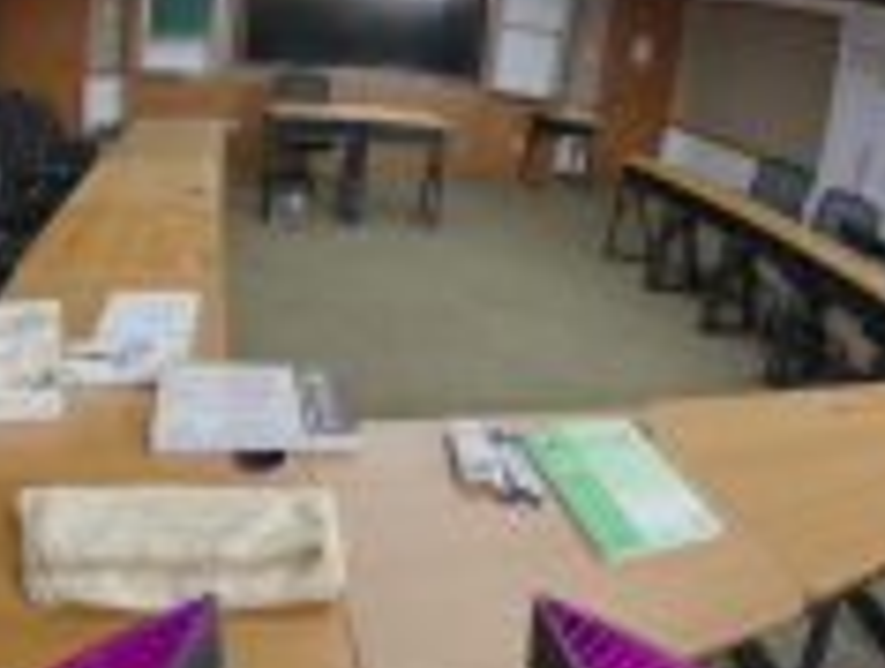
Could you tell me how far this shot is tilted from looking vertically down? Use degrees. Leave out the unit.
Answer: 65
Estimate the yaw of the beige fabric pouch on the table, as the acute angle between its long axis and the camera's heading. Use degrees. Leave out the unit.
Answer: 70
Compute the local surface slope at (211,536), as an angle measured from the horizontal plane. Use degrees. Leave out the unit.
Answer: 6
